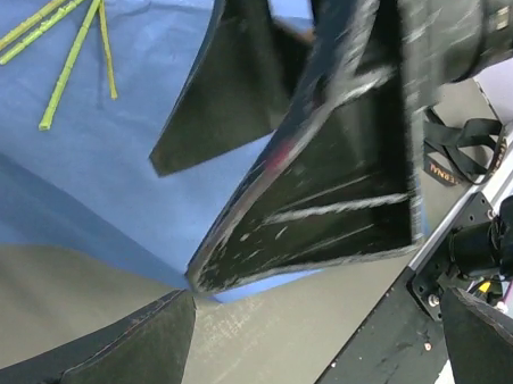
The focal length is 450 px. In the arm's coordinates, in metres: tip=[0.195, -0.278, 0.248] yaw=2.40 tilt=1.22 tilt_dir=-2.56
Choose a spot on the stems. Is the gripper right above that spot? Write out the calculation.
Stems: at (48, 26)
Where the gripper would land: (147, 335)
Error right in the image ≈ -0.100 m
Error up in the image ≈ 0.227 m
Image right, in the arm's axes = (cos(yaw), sin(yaw)) = (cos(2.40), sin(2.40)) = (-0.737, 0.675)
Image up, in the arm's axes = (-sin(yaw), cos(yaw)) = (-0.675, -0.737)
Move = error right * image right + error up * image up = -0.100 * (-0.737, 0.675) + 0.227 * (-0.675, -0.737) = (-0.080, -0.235) m
New position = tip + move = (0.195, -0.278) + (-0.080, -0.235) = (0.115, -0.513) m
Distance to move = sqrt((-0.080)^2 + (-0.235)^2) = 0.248 m
Lined up (within 0.02 m)? 0.248 >= 0.02, so no
